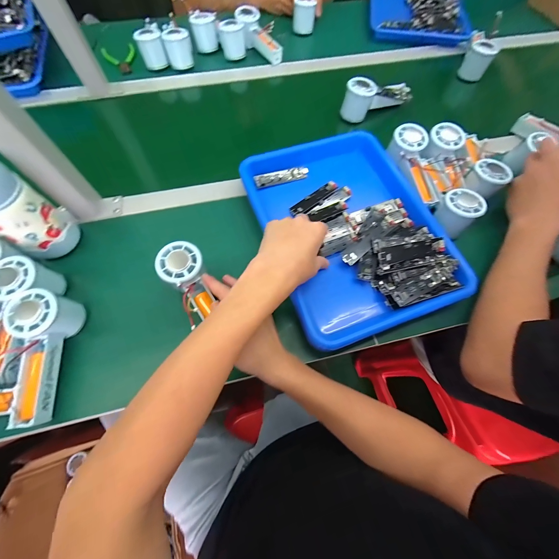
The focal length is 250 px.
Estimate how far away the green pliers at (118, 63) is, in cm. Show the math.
Edge pixels: (100, 51), (136, 51)
Physical size across the line of sight ≈ 8.8 cm
Size in pixels = 136 − 100 = 36 px
Distance from the camera = focal length × physical size ÷ size in pixels = 250 × 8.8 ÷ 36 = 61.1 cm
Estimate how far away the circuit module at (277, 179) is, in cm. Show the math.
Edge pixels: (254, 182), (308, 171)
Physical size across the line of sight ≈ 9.5 cm
Size in pixels = √((308 − 254)² + (182 − 171)²) = 55 px
Distance from the camera = focal length × physical size ÷ size in pixels = 250 × 9.5 ÷ 55 = 43.2 cm
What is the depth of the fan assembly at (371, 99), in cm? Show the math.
Edge pixels: (341, 118), (409, 87)
Physical size across the line of sight ≈ 15.4 cm
Size in pixels = √((409 − 341)² + (118 − 87)²) = 75 px
Distance from the camera = focal length × physical size ÷ size in pixels = 250 × 15.4 ÷ 75 = 51.3 cm
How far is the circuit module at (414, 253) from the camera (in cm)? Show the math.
Edge pixels: (377, 261), (442, 239)
Physical size across the line of sight ≈ 9.6 cm
Size in pixels = √((442 − 377)² + (261 − 239)²) = 69 px
Distance from the camera = focal length × physical size ÷ size in pixels = 250 × 9.6 ÷ 69 = 34.8 cm
